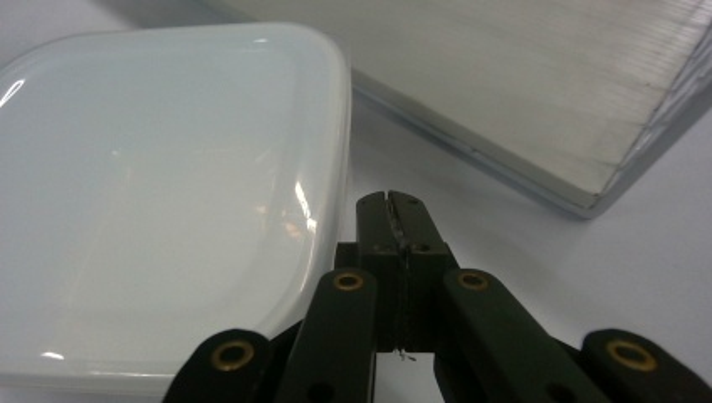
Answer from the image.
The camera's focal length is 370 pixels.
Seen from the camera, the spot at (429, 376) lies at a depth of 12.1cm.
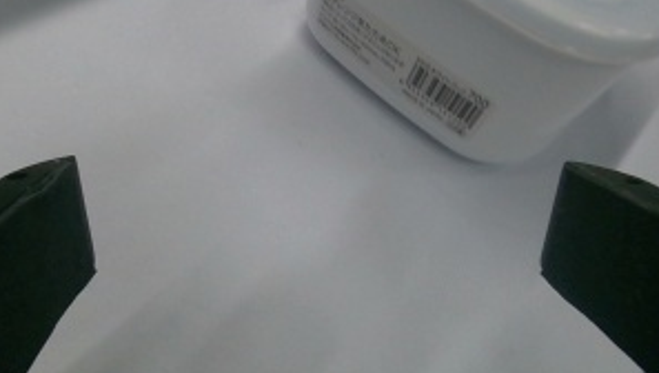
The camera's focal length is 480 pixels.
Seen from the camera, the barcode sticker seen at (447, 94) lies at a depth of 15.4cm.
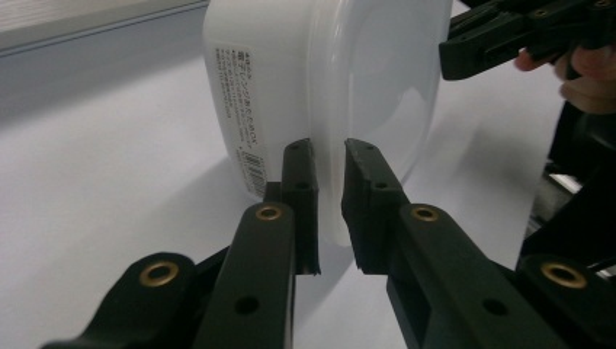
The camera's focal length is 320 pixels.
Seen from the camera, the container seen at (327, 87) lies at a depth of 11.0cm.
